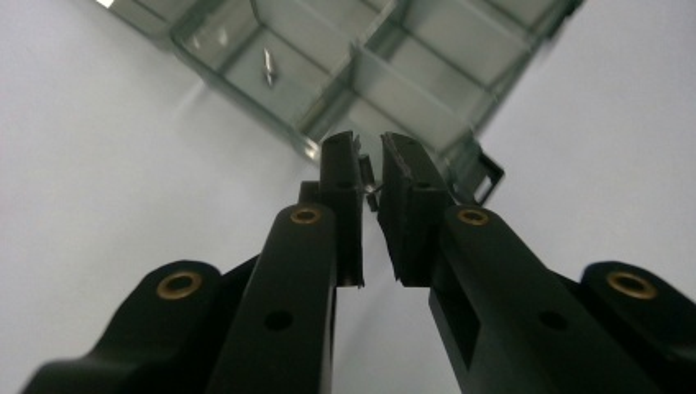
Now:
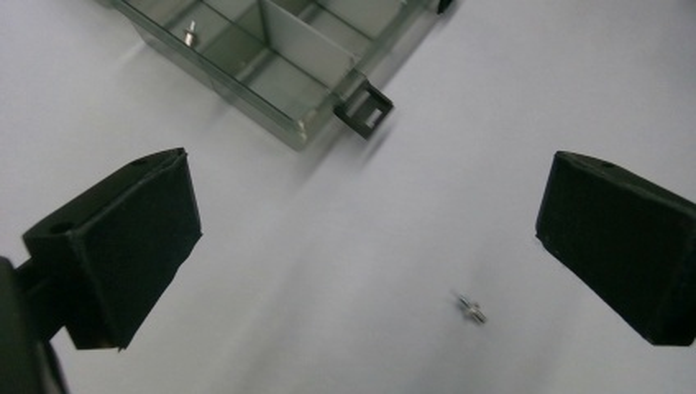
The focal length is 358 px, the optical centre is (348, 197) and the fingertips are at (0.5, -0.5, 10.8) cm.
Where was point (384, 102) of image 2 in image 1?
[494, 170]
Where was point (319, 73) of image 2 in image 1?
[411, 122]
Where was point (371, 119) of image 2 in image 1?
[480, 191]
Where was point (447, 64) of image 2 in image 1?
[552, 103]
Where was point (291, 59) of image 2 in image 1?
[372, 100]
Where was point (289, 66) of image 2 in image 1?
[369, 107]
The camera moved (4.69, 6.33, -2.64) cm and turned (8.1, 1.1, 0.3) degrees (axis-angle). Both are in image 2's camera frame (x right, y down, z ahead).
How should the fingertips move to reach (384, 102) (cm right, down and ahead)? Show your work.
Match in image 1: (494, 170)
Lens distortion: small
Corrected for the turn = (494, 170) rotated by (-8.1, -1.1, -0.3) degrees = (486, 220)
Shift in y = 220 - 102 = 118 px
Pixels from centre = 220 - 197 = 23 px
Depth = (focal length × move down - pixels from centre × move ahead) / shift = (358 × 6.33 - 23 × (-2.64)) / 118 = (2266.14 - (-60.72)) / 118 = 2326.86 / 118 = 19.7 cm
Right of the camera = (x - centre x) × depth / focal length = (384 - 348) × 19.7 / 358 = 2.0 cm
Down from the camera = (y - centre y) × depth / focal length = (102 - 197) × 19.7 / 358 = -5.2 cm
From the fingertips = (right, down, depth) - fingertips = (2.0, -5.2, 19.7) - (0.5, -0.5, 10.8) = (1.5, -4.7, 8.9) cm
Between the fingers? no
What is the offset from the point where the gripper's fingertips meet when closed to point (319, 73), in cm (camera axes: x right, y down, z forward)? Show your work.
Match in image 1: (411, 122)
Lens distortion: small
Corrected for the turn = (411, 122) rotated by (-8.1, -1.1, -0.3) degrees = (403, 173)
Shift in y = 173 - 73 = 100 px
Pixels from centre = 173 - 197 = -24 px
Depth = (focal length × move down - pixels from centre × move ahead) / shift = (358 × 6.33 - (-24) × (-2.64)) / 100 = (2266.14 - 63.36) / 100 = 2202.78 / 100 = 22.0 cm
Right of the camera = (x - centre x) × depth / focal length = (319 - 348) × 22.0 / 358 = -1.8 cm
Down from the camera = (y - centre y) × depth / focal length = (73 - 197) × 22.0 / 358 = -7.6 cm
From the fingertips = (right, down, depth) - fingertips = (-1.8, -7.6, 22.0) - (0.5, -0.5, 10.8) = (-2.3, -7.1, 11.2) cm
Between the fingers? no
